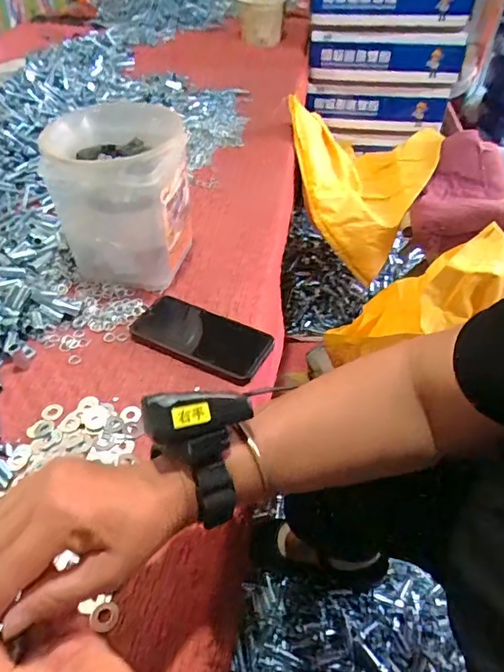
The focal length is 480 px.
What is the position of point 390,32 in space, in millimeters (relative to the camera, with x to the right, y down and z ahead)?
(383, -837, 1312)

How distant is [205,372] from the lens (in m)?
0.547

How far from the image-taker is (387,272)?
48.87 inches

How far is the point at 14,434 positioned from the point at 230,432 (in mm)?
286

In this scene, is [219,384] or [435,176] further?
[435,176]

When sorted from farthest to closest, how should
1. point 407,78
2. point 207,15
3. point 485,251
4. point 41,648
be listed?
point 207,15, point 407,78, point 485,251, point 41,648

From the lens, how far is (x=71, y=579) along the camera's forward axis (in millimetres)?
265

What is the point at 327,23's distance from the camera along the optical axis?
4.253 ft

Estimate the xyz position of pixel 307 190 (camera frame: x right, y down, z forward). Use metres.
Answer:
(0.114, -0.299, 0.981)

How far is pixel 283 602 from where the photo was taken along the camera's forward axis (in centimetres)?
71.9

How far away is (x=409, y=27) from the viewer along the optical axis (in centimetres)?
133.6

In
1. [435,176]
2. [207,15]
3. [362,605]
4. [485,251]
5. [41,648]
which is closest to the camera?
[41,648]

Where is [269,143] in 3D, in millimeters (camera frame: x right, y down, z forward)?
(35, -382, 943)

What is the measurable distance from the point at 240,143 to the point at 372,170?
416 mm

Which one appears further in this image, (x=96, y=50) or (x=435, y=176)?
(x=96, y=50)

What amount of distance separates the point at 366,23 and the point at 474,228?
764 millimetres

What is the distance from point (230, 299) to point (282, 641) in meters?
0.493

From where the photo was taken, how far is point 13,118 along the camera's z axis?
87.0 cm

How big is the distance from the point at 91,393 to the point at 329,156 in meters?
0.764

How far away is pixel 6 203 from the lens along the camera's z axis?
790mm

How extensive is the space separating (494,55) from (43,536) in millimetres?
2456

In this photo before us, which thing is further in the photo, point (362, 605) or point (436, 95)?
point (436, 95)

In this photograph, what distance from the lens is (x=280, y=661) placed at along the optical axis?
2.180ft
